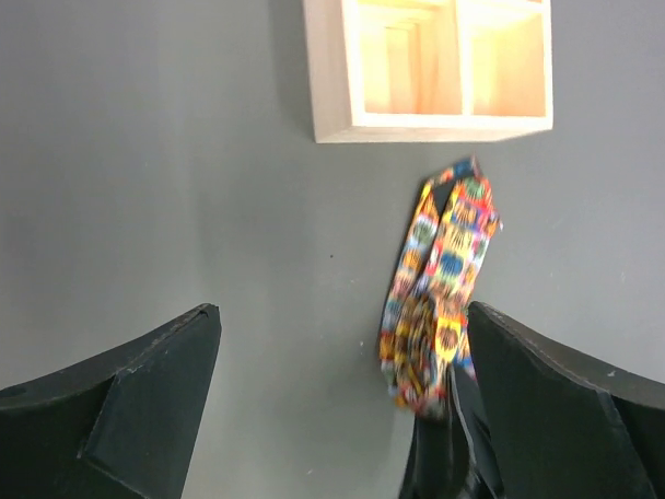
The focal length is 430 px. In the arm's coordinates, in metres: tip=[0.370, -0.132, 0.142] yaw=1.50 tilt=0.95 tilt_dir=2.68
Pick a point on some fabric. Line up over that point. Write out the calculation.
Fabric: at (456, 220)
Where the gripper would land: (247, 288)
Gap right in the image ≈ 0.154 m
Gap up in the image ≈ 0.045 m
Image right, in the arm's axes = (cos(yaw), sin(yaw)) = (cos(1.50), sin(1.50)) = (0.071, 0.997)
Image up, in the arm's axes = (-sin(yaw), cos(yaw)) = (-0.997, 0.071)
Move = gap right × image right + gap up × image up = 0.154 × (0.071, 0.997) + 0.045 × (-0.997, 0.071) = (-0.034, 0.157) m
Target = tip + move = (0.370, -0.132) + (-0.034, 0.157) = (0.336, 0.025) m
Length of the move = √((-0.034)² + 0.157²) = 0.161 m
Lined up before the move (within 0.02 m)? 0.161 ≥ 0.02, so no
